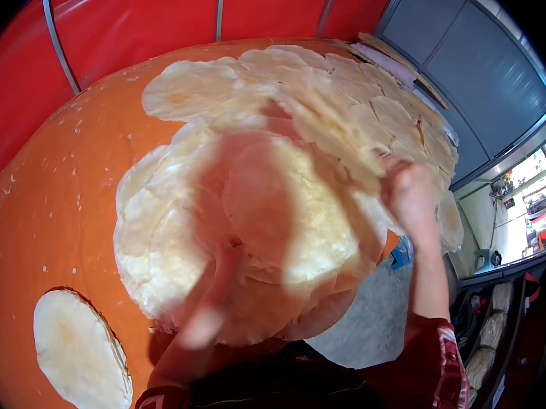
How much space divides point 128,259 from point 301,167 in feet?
1.601

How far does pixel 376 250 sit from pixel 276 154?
1.227 feet

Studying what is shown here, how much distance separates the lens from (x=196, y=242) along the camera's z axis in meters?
0.415

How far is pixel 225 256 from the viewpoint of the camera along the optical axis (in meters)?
0.320

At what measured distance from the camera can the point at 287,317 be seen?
0.379 metres

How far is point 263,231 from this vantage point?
0.459 meters

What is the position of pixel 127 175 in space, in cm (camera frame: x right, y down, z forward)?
(-36.8, -8.1, 43.8)

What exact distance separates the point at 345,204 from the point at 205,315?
17.30 inches

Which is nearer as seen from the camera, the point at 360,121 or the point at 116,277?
the point at 116,277

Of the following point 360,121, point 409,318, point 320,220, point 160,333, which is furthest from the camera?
point 360,121

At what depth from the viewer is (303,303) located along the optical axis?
40.1cm

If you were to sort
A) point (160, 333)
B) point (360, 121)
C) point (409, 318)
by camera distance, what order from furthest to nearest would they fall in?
point (360, 121)
point (160, 333)
point (409, 318)

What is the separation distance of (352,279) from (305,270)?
0.388ft

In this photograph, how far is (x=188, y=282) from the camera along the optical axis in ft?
1.246

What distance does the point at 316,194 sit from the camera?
21.01 inches

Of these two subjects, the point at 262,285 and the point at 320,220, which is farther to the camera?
the point at 320,220

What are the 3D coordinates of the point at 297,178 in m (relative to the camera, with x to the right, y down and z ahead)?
(0.063, -0.067, 0.540)

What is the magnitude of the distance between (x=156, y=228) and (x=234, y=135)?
1.016 feet

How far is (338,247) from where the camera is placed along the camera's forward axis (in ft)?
1.570

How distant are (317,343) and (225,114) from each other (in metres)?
1.384

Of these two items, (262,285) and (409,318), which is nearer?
(409,318)

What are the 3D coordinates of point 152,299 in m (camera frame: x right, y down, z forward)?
(-0.252, 0.197, 0.354)

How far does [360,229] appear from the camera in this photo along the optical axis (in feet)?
1.708
